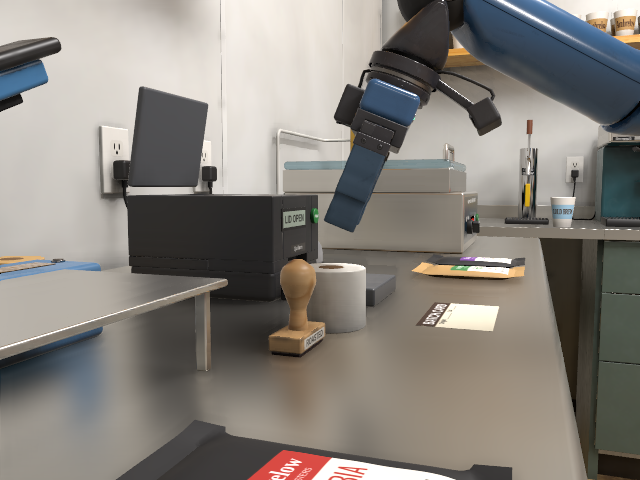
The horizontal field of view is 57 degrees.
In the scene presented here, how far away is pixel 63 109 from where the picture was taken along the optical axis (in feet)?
2.990

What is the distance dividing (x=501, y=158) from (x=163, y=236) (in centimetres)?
219.2

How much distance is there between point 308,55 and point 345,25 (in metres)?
0.448

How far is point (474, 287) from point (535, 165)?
1.742 meters

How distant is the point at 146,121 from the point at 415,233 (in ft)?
2.204

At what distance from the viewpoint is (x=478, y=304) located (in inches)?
27.73

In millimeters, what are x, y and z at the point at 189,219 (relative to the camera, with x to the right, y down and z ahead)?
(-164, -26, 738)

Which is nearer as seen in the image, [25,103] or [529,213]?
[25,103]

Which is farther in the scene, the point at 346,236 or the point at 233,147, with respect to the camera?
the point at 233,147

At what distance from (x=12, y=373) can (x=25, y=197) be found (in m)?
0.477

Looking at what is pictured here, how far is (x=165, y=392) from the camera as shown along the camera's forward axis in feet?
1.319

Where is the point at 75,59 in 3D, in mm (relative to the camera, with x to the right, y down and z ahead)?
(-389, -288, 932)

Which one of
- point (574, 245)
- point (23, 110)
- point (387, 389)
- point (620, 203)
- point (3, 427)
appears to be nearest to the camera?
point (3, 427)

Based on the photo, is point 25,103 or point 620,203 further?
point 620,203

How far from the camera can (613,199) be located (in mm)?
2246

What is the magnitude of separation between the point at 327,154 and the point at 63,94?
1.268 meters

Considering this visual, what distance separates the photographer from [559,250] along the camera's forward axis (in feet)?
8.548

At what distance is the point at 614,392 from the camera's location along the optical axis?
2.026m

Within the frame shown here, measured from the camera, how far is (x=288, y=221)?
0.740 m

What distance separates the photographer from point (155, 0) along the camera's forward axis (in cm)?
112.3

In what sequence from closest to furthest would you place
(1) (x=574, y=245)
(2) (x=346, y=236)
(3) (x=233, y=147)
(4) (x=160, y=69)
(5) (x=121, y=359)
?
(5) (x=121, y=359), (4) (x=160, y=69), (2) (x=346, y=236), (3) (x=233, y=147), (1) (x=574, y=245)

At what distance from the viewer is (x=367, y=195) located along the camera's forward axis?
51.2 cm

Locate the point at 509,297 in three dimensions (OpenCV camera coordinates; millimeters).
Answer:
(243, 74, 749)
